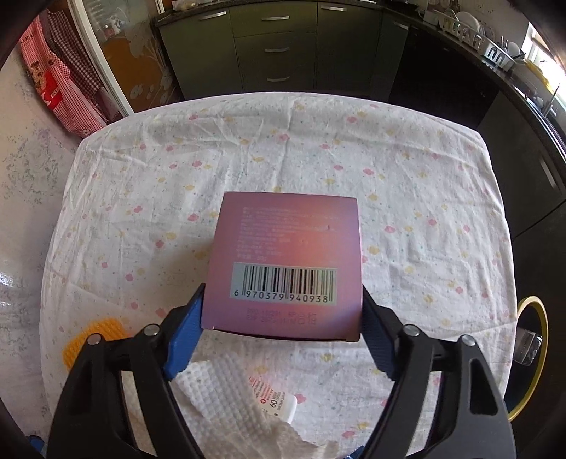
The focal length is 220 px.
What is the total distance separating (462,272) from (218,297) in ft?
0.66

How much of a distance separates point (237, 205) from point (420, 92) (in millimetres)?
1119

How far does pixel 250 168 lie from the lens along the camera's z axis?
7.60 inches

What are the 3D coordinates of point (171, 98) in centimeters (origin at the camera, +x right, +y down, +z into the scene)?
(-66.0, -80.1, 100.5)

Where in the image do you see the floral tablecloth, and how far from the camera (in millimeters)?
[318,141], 199 millimeters

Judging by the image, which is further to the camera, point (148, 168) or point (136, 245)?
point (148, 168)

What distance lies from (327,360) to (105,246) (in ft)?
0.75

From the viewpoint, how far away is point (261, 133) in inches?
7.92

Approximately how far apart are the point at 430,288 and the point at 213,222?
0.617 feet

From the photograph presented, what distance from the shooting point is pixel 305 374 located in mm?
126

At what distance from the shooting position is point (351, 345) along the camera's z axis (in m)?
0.13

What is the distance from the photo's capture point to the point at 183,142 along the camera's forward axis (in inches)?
8.12

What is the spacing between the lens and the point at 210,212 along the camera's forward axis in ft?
0.58

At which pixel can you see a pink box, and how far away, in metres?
(286,254), 0.104 metres

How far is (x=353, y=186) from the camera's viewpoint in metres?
0.18

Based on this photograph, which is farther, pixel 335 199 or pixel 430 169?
pixel 430 169

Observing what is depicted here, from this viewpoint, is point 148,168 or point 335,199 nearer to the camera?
point 335,199

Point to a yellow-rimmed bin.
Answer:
(530, 357)

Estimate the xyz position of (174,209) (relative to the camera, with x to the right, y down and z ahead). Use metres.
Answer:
(-0.096, -0.020, 0.180)

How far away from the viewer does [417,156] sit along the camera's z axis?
18.7 cm
